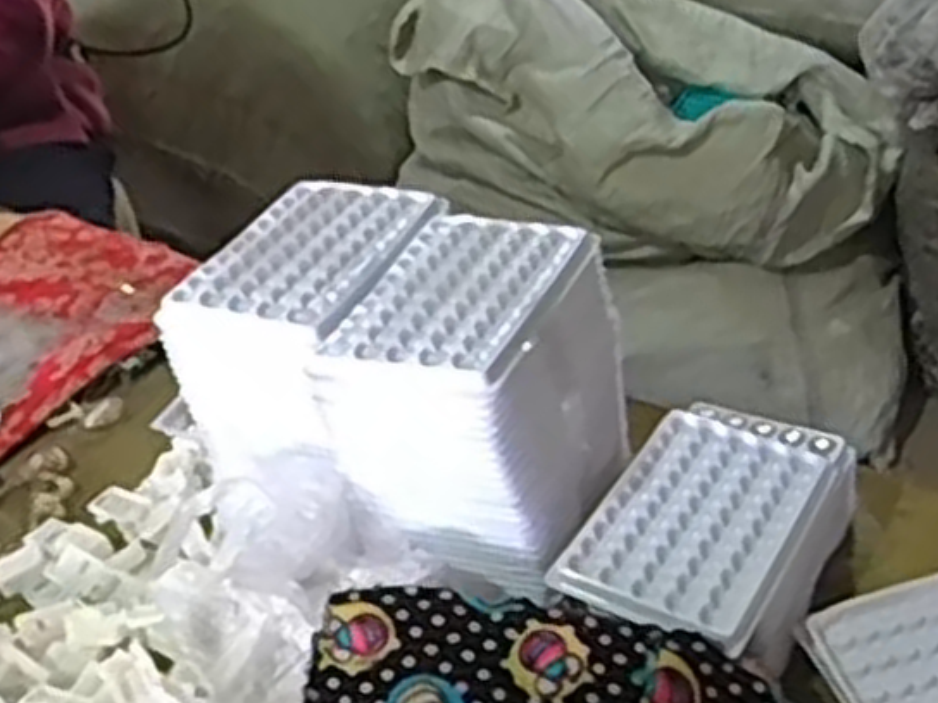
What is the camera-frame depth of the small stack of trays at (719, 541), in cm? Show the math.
Opposite edges: (547, 570), (786, 664)
Real size across the line of sight ~ 12.2 cm
Apparent size = sqrt((786 - 547)**2 + (664 - 570)**2) = 257 px
Focal length ~ 1250 px
Depth = focal length * real size / apparent size = 1250 * 12.2 / 257 = 59.3 cm
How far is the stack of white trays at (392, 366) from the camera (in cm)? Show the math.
Opposite edges: (186, 276), (625, 464)
Real size across the line of sight ~ 23.4 cm
Apparent size = sqrt((625 - 186)**2 + (464 - 276)**2) = 478 px
Depth = focal length * real size / apparent size = 1250 * 23.4 / 478 = 61.2 cm
